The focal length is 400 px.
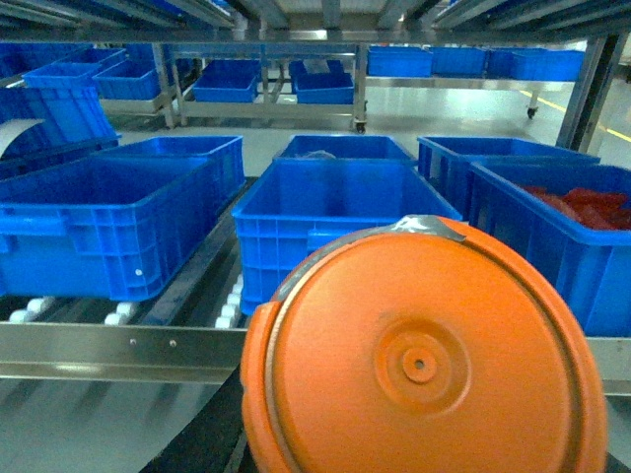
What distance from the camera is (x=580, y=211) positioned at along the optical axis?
0.871m

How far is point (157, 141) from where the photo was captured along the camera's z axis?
4.472 ft

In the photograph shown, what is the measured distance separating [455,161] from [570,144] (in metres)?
0.342

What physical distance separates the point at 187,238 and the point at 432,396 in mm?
788

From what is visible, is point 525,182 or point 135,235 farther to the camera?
point 525,182

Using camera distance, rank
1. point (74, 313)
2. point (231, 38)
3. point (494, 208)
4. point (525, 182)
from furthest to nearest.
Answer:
1. point (231, 38)
2. point (525, 182)
3. point (494, 208)
4. point (74, 313)

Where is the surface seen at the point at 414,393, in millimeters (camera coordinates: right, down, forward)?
(16, 27, 70)

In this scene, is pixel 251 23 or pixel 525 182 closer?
pixel 525 182

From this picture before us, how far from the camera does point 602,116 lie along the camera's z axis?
996mm

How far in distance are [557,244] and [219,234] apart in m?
0.646

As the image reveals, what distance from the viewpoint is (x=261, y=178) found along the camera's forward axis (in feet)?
2.514

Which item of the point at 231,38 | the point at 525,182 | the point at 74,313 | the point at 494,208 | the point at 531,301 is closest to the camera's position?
the point at 531,301

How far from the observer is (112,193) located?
999 mm

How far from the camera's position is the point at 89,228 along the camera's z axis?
58.7cm

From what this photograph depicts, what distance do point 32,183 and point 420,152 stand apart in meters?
1.084

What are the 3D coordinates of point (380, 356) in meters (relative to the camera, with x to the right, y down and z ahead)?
(0.010, 0.020, 0.071)

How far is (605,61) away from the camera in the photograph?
871 millimetres

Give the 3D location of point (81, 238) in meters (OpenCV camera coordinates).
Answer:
(-0.363, -0.007, 0.595)

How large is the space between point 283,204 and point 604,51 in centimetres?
87.4

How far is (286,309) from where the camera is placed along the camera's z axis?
0.070 m

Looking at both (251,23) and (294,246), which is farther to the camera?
(251,23)

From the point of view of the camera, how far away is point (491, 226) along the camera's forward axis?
2.747 feet

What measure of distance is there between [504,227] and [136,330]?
0.673m
